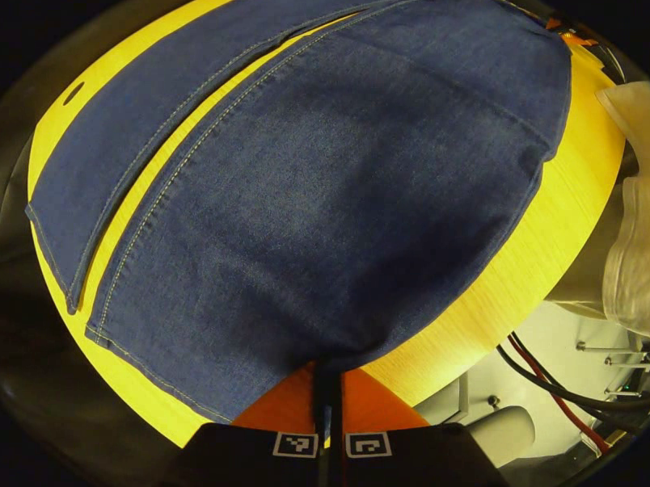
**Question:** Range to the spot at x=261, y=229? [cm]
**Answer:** 10.9 centimetres.

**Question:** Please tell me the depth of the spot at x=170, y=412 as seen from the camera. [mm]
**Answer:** 126 millimetres.

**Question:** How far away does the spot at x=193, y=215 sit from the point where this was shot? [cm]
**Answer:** 11.4 centimetres.

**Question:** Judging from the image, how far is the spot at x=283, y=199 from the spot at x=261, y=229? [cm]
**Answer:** 1.8 centimetres.

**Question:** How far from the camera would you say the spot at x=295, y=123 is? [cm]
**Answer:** 10.8 centimetres.

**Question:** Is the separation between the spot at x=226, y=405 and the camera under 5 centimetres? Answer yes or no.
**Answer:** No.

